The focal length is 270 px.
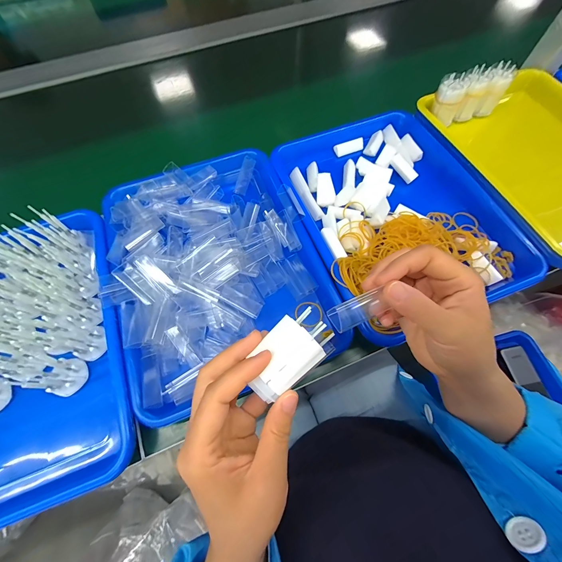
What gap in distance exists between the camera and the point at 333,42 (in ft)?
3.63

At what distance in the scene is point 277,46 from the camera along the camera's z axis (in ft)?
3.67

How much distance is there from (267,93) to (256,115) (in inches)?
4.74

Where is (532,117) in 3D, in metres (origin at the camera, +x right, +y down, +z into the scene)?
(0.453, -0.294, 0.478)

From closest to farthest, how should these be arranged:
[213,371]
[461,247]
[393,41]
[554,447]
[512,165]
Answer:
[213,371] → [554,447] → [461,247] → [512,165] → [393,41]

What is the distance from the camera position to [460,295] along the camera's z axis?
0.645 feet

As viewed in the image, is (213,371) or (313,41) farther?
(313,41)

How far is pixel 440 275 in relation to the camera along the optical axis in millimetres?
199

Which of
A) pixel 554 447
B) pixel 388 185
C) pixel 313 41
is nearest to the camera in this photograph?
pixel 554 447

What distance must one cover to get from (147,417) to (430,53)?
4.449ft

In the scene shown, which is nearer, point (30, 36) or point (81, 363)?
point (81, 363)

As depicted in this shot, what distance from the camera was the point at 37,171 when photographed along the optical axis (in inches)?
50.85

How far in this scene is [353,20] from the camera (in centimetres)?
100.8

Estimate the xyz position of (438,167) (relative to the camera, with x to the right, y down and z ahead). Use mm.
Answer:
(239, -173, 403)

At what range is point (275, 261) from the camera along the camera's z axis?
0.34 meters

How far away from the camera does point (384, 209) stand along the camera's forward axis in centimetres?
36.1

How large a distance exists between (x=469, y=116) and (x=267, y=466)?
1.865ft

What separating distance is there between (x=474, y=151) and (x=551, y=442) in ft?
2.00

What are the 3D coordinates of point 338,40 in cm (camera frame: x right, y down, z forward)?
(23.5, -98.7, 109.2)

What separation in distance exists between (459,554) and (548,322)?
3.551 feet

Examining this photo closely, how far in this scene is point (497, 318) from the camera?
2.988 ft

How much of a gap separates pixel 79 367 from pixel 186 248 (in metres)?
0.18
